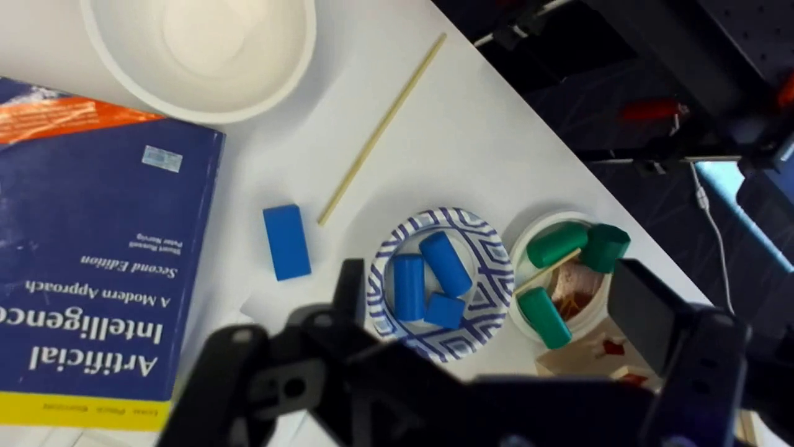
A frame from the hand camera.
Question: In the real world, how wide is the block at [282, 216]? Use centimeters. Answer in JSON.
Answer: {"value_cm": 3.1}

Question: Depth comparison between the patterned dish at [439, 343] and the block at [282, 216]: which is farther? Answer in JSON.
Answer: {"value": "patterned dish"}

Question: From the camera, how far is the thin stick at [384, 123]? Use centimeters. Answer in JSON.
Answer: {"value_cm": 43.9}

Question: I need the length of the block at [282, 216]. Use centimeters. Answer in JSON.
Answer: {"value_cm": 6.4}

